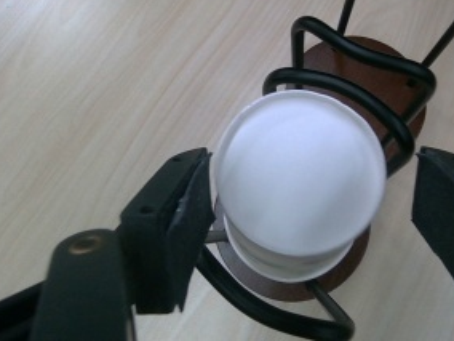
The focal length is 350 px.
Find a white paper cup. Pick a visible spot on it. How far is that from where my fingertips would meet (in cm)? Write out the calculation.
Where the fingertips would meet: at (309, 172), depth ≈ 11.4 cm
White paper cup: at (299, 160), depth ≈ 9.3 cm
Ahead = object depth − fingertip depth = 9.3 − 11.4 = -2.1 cm
Right of the fingertips ≈ -0.4 cm
Down from the fingertips ≈ -0.4 cm
Total distance = √(ahead² + right² + down²) = √((-2.1)² + (-0.4)² + (-0.4)²) = 2.2 cm
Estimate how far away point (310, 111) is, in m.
0.098
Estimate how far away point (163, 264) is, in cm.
6.8
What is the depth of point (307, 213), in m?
0.089
